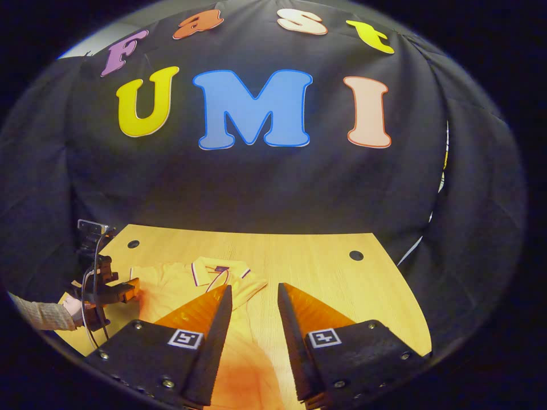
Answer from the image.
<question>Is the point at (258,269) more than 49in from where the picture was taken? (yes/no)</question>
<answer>no</answer>
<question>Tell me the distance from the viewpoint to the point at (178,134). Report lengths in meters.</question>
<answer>Approximately 0.506m.</answer>
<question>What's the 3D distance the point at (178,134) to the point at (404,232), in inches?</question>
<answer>That's roughly 39.9in.</answer>
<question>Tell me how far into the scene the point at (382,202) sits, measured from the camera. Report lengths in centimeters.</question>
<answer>I'd estimate 63.2cm.</answer>
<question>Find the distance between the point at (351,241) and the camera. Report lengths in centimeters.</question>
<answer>It's 65.5cm away.</answer>
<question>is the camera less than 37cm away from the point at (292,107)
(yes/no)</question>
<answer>no</answer>
